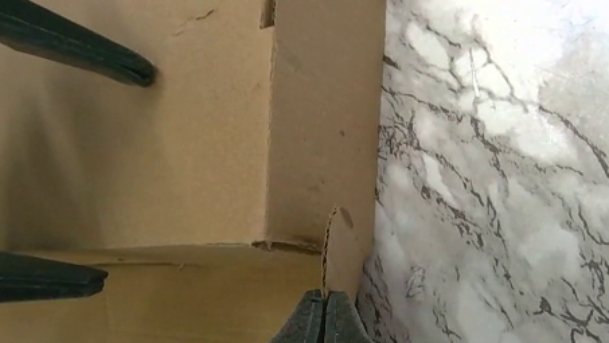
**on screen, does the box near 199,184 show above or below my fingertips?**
The box near 199,184 appears above the fingertips in the picture.

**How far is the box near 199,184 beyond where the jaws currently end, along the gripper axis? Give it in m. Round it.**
Still 0.03 m.

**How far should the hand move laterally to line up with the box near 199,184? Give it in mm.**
Probably 38 mm left.

